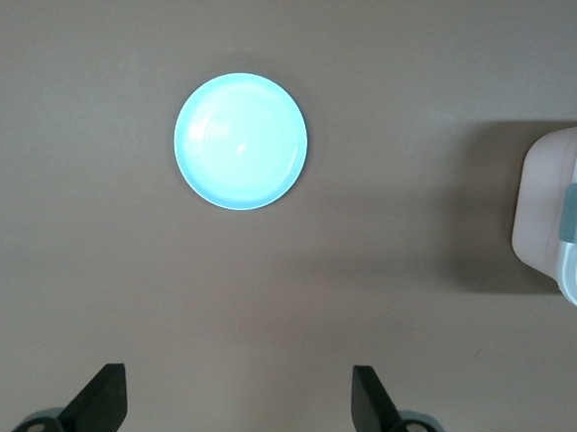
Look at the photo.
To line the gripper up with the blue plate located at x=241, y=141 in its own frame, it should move 2.1 centimetres to the left and 17.1 centimetres up.
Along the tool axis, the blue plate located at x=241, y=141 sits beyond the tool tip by 39.8 centimetres.
